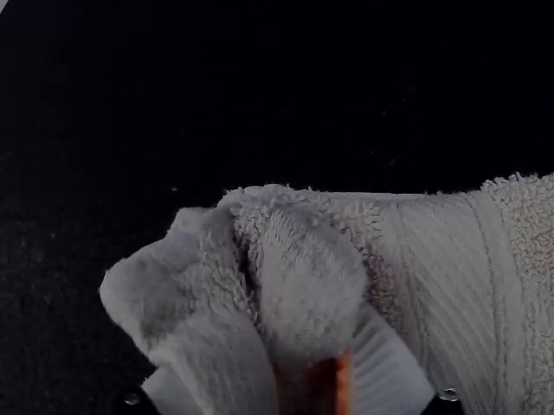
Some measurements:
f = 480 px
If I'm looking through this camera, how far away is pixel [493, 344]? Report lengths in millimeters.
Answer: 128mm
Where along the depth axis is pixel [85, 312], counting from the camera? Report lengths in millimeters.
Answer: 189mm
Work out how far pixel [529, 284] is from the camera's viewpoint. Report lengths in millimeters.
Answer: 127mm
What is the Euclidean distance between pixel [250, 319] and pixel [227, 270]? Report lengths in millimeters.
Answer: 15mm
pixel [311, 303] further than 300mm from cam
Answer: no
